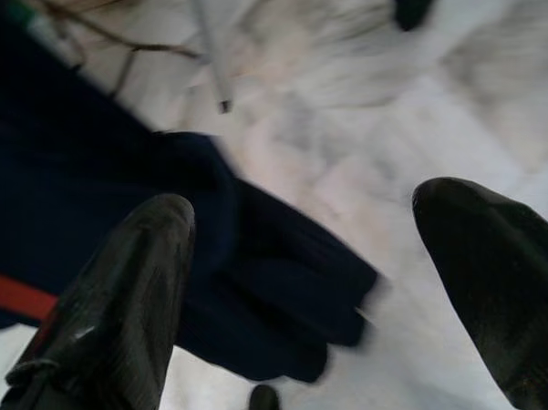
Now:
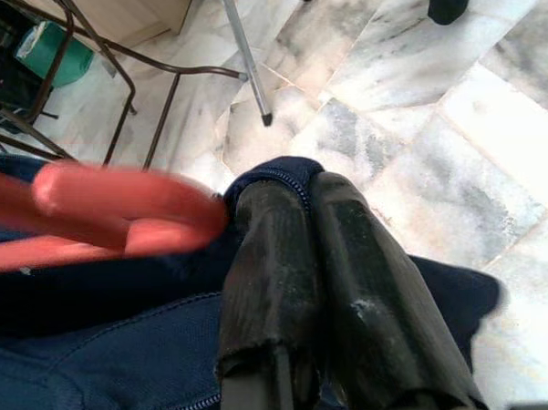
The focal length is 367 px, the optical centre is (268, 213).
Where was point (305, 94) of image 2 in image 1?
[264, 84]
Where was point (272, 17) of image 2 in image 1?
[236, 0]
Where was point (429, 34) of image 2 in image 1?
[387, 38]
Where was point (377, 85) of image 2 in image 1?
[334, 83]
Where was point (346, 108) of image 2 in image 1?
[303, 103]
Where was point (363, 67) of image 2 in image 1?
[323, 64]
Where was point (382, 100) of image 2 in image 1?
[338, 99]
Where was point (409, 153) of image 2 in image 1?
[359, 153]
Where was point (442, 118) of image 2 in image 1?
[392, 122]
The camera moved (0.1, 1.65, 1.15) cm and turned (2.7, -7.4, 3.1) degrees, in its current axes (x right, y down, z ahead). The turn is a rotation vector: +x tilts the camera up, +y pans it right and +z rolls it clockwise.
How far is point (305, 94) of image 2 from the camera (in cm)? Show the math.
In image 1: (264, 84)
Lens distortion: small
With the camera's turn undone = (264, 84) rotated by (-2.7, 7.4, -3.1) degrees = (305, 102)
Shift in y = 102 − 94 = 8 px, too small to triangulate
Estimated depth ≈ 97.0 cm
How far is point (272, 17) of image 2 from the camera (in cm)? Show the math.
In image 1: (236, 0)
Lens distortion: small
With the camera's turn undone = (236, 0) rotated by (-2.7, 7.4, -3.1) degrees = (273, 24)
Shift in y = 24 − 17 = 7 px, too small to triangulate
Estimated depth ≈ 116.8 cm
